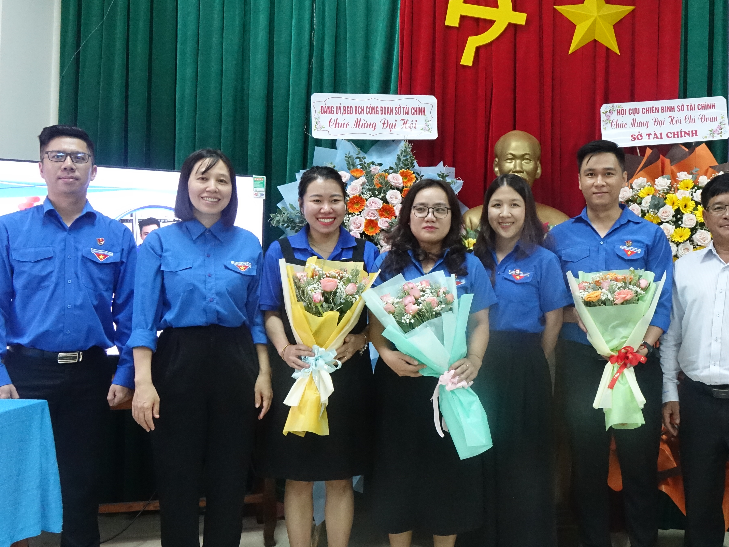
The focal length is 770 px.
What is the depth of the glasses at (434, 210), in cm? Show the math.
Edges: (411, 211), (451, 211)
Physical size ≈ 14.6 cm
Size in pixels = 451 - 411 = 40 px
Depth = focal length · physical size / size in pixels = 770 · 14.6 / 40 = 281.1 cm
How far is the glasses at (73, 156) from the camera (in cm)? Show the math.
Edges: (46, 155), (90, 158)
Physical size ≈ 16.4 cm
Size in pixels = √((90 - 46)² + (158 - 155)²) = 44 px
Depth = focal length · physical size / size in pixels = 770 · 16.4 / 44 = 287.0 cm
